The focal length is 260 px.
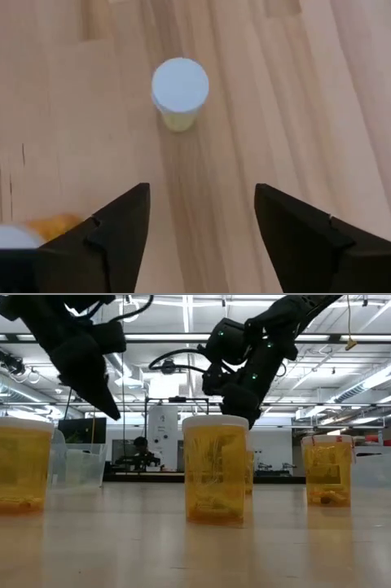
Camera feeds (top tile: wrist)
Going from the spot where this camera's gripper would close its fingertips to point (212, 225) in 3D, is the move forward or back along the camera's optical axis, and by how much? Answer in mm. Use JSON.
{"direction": "forward", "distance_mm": 62}

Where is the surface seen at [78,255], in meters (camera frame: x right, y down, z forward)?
(-0.021, 0.020, 0.047)

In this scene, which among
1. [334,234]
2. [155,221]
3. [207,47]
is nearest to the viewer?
[334,234]

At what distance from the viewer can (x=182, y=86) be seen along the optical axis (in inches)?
4.84

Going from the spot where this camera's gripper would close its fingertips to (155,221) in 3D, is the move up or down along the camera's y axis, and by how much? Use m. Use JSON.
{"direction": "down", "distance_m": 0.029}

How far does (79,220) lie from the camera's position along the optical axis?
0.17m

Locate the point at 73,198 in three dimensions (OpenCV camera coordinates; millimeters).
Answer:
(-79, 34, 167)

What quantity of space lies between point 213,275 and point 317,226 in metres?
0.12

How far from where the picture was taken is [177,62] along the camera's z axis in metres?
0.12

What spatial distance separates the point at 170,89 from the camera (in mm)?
122

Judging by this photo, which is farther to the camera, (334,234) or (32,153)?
(32,153)

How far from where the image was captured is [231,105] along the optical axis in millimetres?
184

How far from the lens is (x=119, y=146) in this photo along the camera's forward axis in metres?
0.17

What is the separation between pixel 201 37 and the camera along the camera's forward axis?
19.0 cm

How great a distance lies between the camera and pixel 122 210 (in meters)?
0.08

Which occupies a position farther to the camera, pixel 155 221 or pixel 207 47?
pixel 207 47

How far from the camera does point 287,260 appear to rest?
83 mm

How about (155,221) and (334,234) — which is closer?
(334,234)

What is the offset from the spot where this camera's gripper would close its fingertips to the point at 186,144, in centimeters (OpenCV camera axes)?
(-1.1, -2.1, 6.8)

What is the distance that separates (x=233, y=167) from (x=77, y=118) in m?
0.11

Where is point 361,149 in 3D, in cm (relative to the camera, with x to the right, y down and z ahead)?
(11.3, 0.2, 18.6)

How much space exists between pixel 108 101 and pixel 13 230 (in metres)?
0.10

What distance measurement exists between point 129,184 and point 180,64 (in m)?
0.09

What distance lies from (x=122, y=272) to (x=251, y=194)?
4.69 inches

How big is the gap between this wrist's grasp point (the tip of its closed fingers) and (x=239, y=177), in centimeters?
7.2

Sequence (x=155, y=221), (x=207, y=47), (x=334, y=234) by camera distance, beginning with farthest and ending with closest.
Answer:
(x=207, y=47)
(x=155, y=221)
(x=334, y=234)

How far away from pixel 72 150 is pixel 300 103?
15.9 cm
